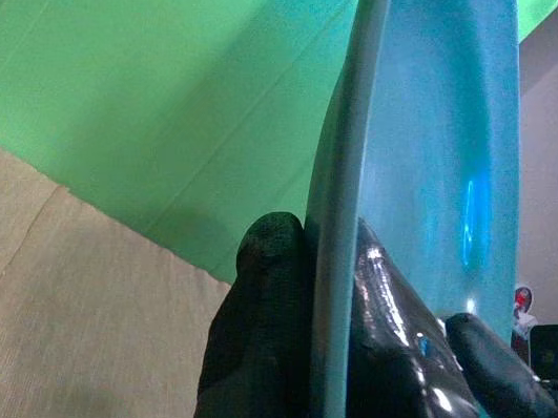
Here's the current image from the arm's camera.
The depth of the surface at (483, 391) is 19.9 centimetres.
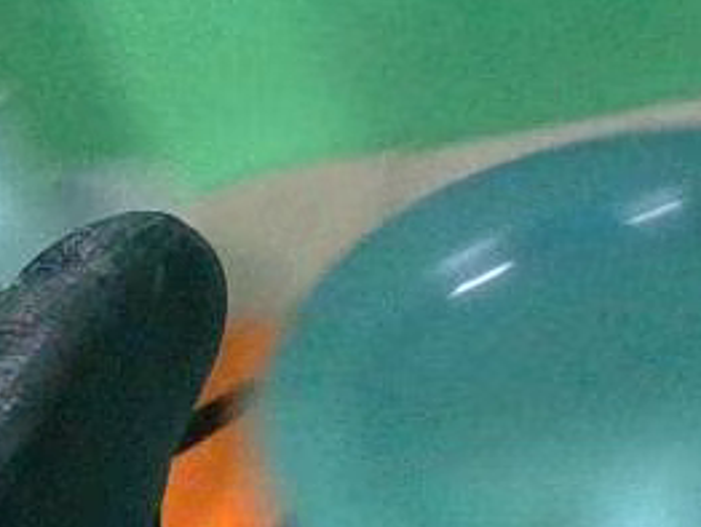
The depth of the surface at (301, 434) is 30.5 centimetres.
